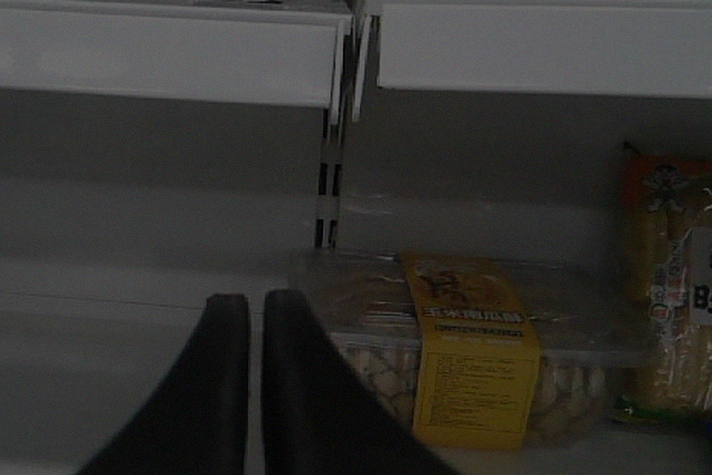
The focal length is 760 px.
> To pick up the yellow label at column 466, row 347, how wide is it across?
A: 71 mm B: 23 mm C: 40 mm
A
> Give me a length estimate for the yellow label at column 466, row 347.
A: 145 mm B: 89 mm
A
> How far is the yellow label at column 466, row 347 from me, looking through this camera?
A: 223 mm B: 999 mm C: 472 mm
C
